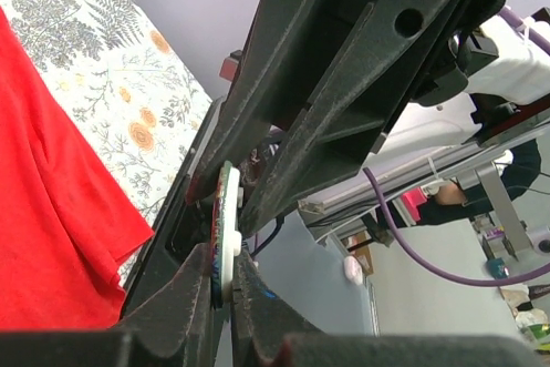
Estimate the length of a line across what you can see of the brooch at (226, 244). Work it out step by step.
Real size ≈ 4.2 cm
Edges: (226, 161), (226, 302)
Apparent size = 302 - 161 = 141 px
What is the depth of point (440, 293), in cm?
245.7
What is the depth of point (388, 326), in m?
2.482
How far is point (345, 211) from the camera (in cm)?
79.0
